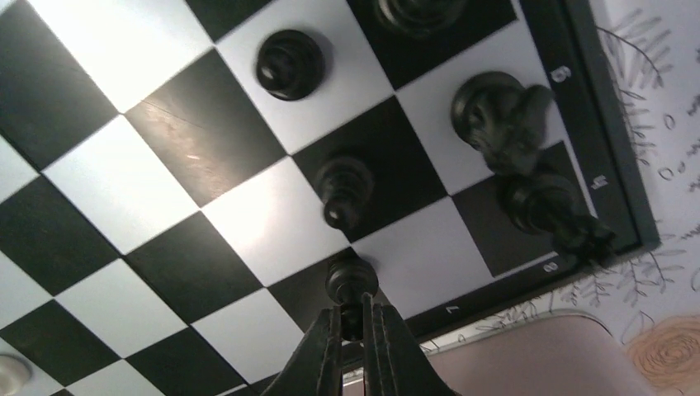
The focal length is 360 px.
Input: Looking at this photo, what's the depth of the board seen at (x=206, y=157), in centimeters? A rough figure will do.
Output: 9 cm
Input: The board seen at (x=206, y=157) from the point at (x=455, y=371), distance, in centimeters? A rough figure will do.
Output: 11 cm
Input: Tell me the distance between the camera and the point at (x=364, y=308). Measure in centimeters. A rough figure will do.
Output: 9 cm
Input: How far do you reckon the point at (x=654, y=354) is from the point at (x=364, y=308), in centimeters? A rough figure will do.
Output: 13 cm
